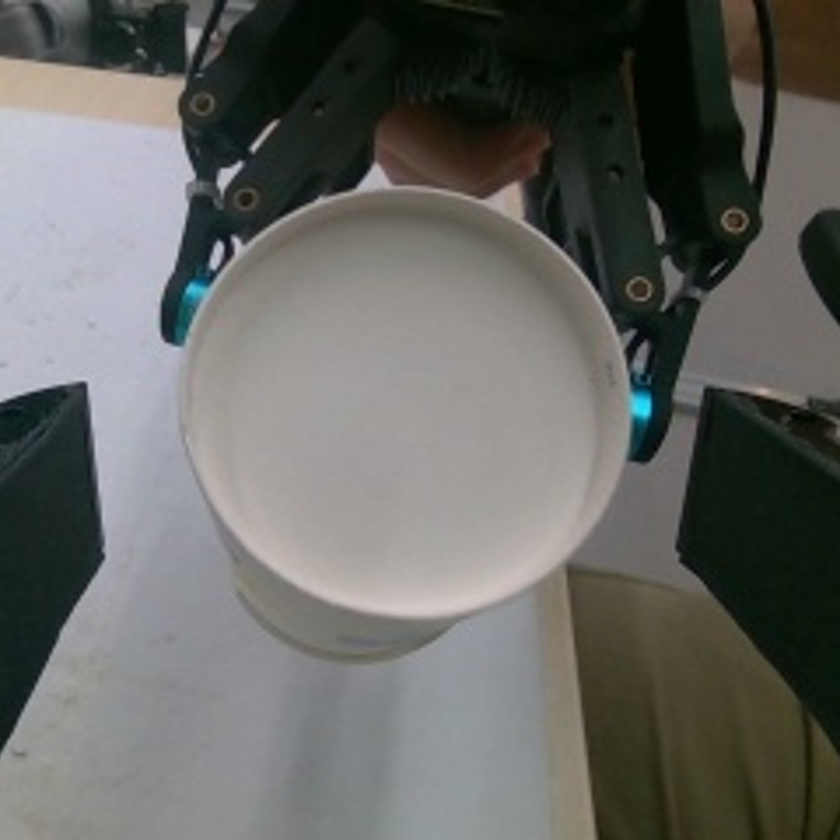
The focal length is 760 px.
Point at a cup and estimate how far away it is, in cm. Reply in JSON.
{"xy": [407, 390], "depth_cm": 9.5}
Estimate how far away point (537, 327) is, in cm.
9.7
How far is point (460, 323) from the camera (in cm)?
9.7
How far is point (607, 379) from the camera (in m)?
0.095
